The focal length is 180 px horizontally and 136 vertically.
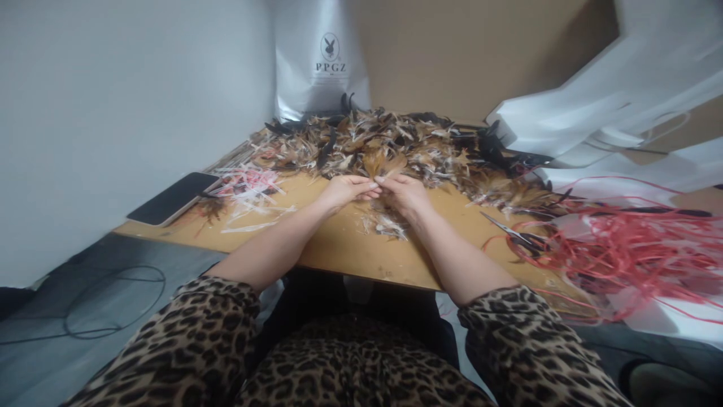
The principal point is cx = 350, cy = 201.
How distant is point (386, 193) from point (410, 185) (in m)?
0.051

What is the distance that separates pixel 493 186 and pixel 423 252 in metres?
0.251

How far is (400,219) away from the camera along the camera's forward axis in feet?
1.198

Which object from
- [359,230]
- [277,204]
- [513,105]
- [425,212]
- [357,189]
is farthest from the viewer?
[513,105]

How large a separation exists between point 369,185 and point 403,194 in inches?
2.52

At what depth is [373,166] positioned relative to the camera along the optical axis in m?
0.312

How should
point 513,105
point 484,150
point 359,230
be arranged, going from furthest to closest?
point 513,105
point 484,150
point 359,230

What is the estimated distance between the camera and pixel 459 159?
533mm

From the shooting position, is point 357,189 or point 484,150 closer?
point 357,189

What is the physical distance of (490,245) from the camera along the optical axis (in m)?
0.344

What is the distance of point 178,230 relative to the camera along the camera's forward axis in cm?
31.7

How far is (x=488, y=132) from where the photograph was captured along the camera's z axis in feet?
2.026

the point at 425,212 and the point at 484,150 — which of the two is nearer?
the point at 425,212

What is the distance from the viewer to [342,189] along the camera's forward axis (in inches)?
12.01

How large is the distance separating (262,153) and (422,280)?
1.739ft

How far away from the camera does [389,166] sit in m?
0.308

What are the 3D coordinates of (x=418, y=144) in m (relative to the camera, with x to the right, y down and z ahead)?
(0.156, -0.172, 0.407)

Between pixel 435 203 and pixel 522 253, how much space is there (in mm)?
190

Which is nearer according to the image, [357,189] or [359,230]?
[357,189]

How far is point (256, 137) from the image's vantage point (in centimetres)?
54.1

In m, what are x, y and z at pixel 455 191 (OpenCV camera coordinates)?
(0.252, -0.031, 0.427)

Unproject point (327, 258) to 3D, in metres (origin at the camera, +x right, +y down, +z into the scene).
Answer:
(-0.040, 0.131, 0.306)

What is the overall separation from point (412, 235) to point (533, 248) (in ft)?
0.757
